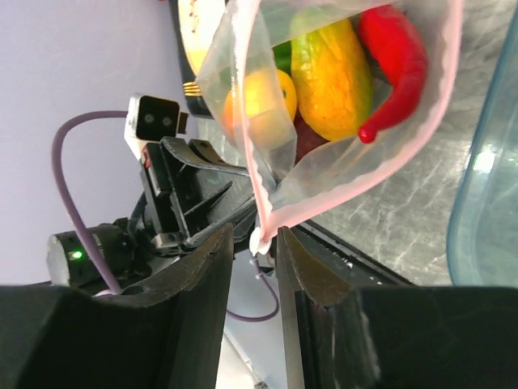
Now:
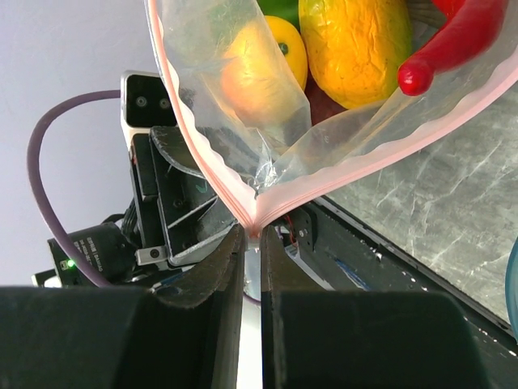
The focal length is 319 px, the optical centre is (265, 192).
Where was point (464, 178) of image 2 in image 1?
[417, 190]
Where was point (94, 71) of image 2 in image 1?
[87, 97]
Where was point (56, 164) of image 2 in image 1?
[37, 182]
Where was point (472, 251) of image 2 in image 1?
[425, 250]
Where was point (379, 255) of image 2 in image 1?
[350, 264]
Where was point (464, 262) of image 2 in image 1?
[419, 261]
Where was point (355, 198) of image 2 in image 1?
[329, 215]
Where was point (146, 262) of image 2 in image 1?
[160, 247]
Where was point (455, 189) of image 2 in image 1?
[410, 199]
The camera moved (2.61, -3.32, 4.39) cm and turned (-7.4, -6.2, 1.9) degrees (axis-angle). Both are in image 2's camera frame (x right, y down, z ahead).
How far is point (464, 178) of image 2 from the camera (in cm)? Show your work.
Same point in image 1: (417, 190)
Lens distortion: small
With the camera's turn undone = (417, 190) rotated by (7.4, 6.2, -1.9) degrees = (463, 141)
Disparity in y = 141 - 178 = -37 px
Pixels from centre = 141 - 192 = -51 px
Depth = (focal length × move down - pixels from centre × move ahead) / disparity = (319 × (-3.32) - (-51) × 4.39) / (-37) = (-1059.08 - (-223.89)) / (-37) = -835.19 / (-37) = 22.6 cm
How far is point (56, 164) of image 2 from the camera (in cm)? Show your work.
Same point in image 1: (37, 182)
Lens distortion: small
With the camera's turn undone = (37, 182) rotated by (7.4, 6.2, -1.9) degrees = (83, 149)
Disparity in x = 83 - 56 = 27 px
Pixels from centre = 83 - 265 = -182 px
Depth = (focal length × move right - pixels from centre × move ahead) / disparity = (319 × 2.61 - (-182) × 4.39) / 27 = (832.59 - (-798.98)) / 27 = 1631.57 / 27 = 60.4 cm
